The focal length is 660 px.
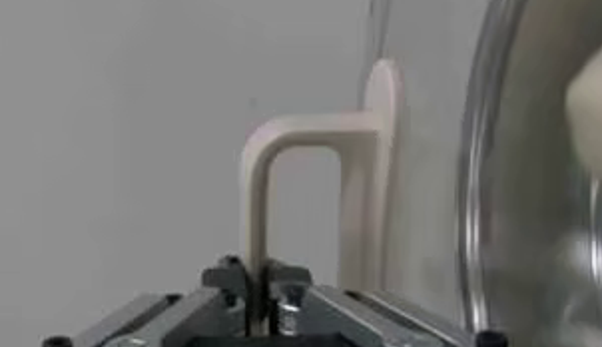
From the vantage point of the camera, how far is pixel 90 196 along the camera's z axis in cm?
56.1

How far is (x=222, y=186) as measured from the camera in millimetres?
575

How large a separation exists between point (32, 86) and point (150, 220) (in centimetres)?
15.4

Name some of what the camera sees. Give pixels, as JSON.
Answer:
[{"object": "pale cream handle", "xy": [361, 196]}, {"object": "clear glass lid", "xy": [533, 46]}]

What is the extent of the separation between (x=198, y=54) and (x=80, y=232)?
18.8 centimetres

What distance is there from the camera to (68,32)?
524 millimetres

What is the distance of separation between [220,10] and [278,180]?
15.5 centimetres

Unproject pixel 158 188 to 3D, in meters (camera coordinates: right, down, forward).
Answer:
(-0.125, 0.013, 0.568)

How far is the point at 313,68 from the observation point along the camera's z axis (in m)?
0.560

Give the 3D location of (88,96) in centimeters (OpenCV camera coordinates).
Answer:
(-18.1, -6.5, 53.9)

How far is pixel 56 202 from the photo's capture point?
0.558 m

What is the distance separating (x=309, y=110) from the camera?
0.569m

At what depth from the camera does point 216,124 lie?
0.560 m

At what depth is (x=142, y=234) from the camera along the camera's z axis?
0.576 metres

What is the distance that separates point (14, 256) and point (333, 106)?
1.021 feet
